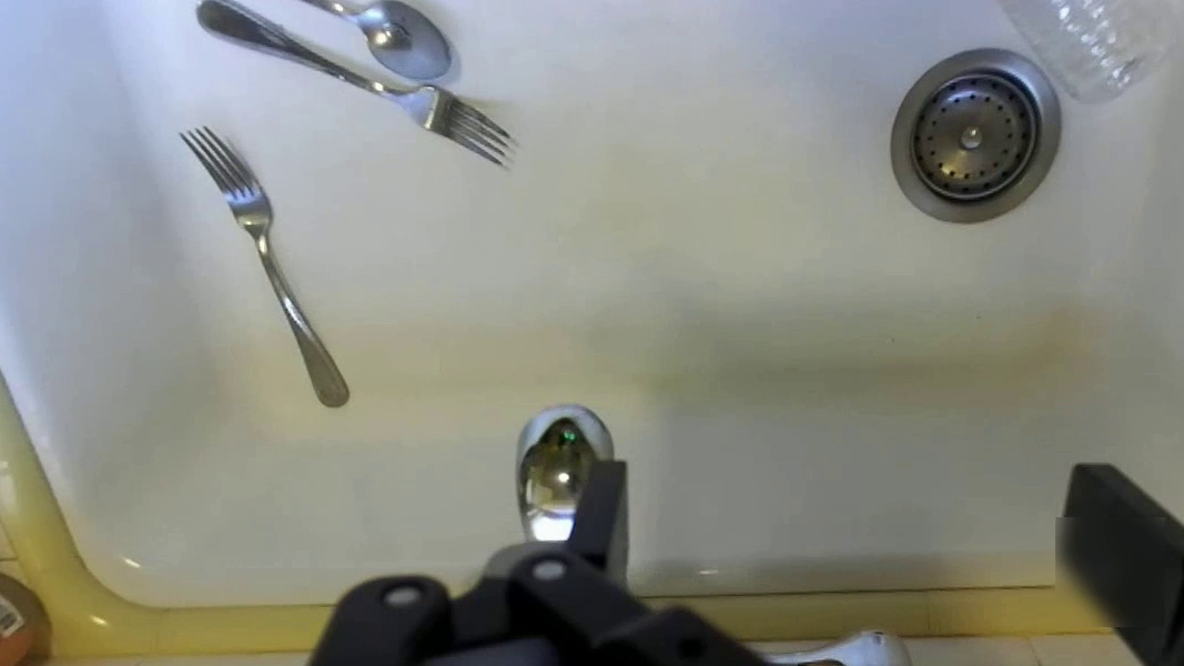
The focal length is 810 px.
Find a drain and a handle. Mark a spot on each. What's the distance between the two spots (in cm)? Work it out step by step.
Drain: at (975, 134), depth ≈ 55.4 cm
Handle: at (330, 386), depth ≈ 62.5 cm
Offset across the image ≈ 50.0 cm
Depth offset = 62.5 − 55.4 = 7.1 cm
Straight-line distance = √(offset across the image² + depth offset²) = √(50.0² + 7.1²) = 50.5 cm
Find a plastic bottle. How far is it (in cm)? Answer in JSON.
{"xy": [1099, 40], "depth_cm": 48.6}
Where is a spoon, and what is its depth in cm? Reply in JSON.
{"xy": [408, 46], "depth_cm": 51.4}
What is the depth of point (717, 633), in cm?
9.4
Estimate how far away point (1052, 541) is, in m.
0.51
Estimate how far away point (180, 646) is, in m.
0.51
